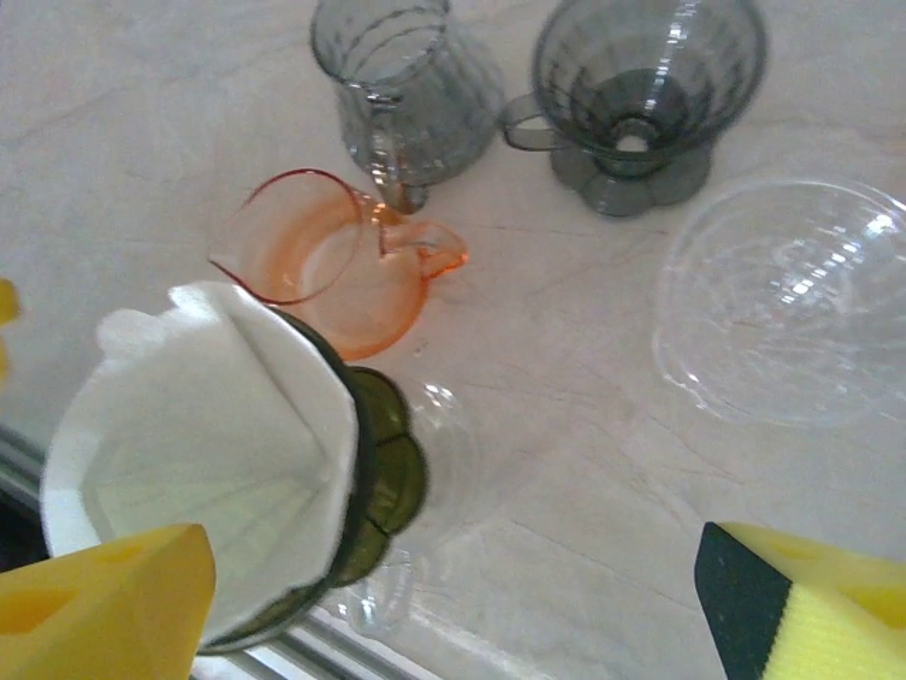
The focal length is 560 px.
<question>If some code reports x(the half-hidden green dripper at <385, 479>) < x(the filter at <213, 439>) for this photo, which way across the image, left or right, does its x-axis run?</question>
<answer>left</answer>
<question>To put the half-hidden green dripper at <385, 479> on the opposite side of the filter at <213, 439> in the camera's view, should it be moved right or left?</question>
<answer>left</answer>
